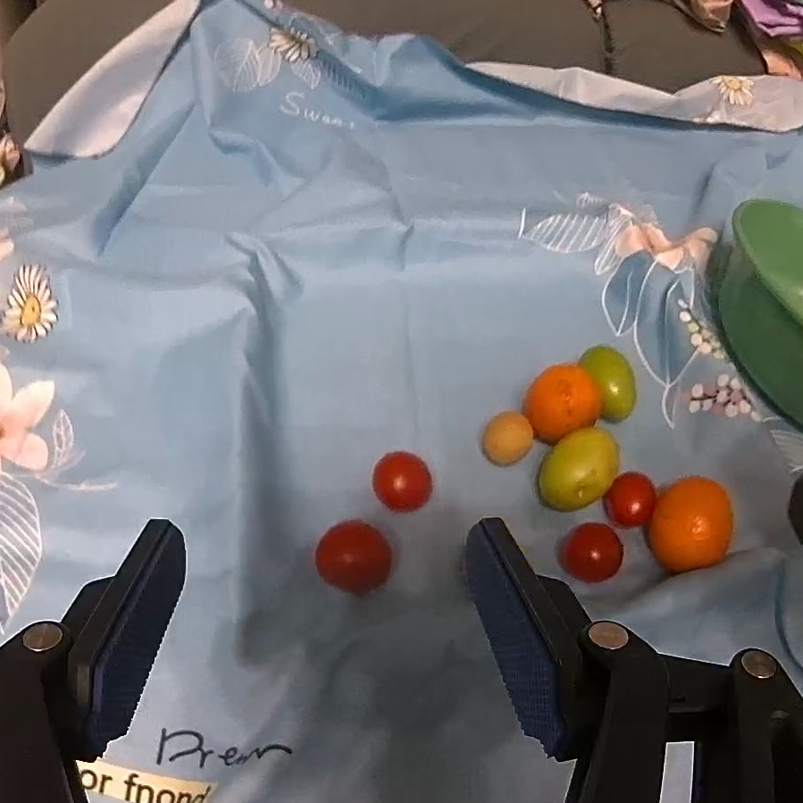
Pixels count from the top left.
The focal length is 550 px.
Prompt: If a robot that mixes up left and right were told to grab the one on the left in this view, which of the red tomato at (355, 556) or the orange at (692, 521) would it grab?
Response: The orange

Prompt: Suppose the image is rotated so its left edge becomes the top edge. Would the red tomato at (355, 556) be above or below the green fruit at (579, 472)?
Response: Above

